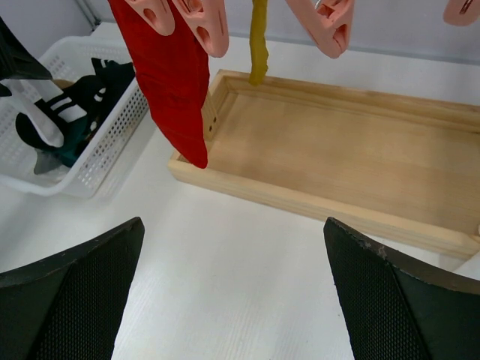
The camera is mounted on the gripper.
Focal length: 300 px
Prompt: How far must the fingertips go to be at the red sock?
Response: 19.0 centimetres in a straight line.

